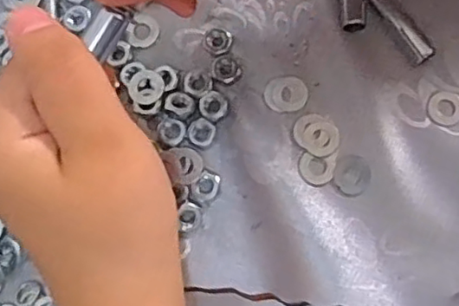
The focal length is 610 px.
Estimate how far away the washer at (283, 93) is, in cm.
28.5
